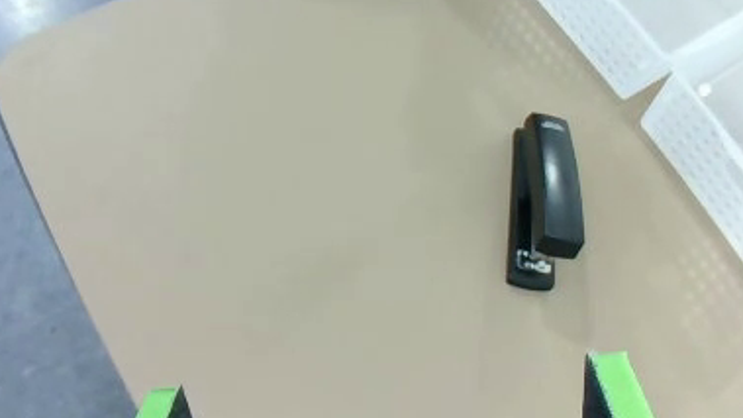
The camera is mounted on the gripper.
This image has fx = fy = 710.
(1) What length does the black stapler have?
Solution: 11.8 cm.
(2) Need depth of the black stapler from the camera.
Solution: 42.5 cm.
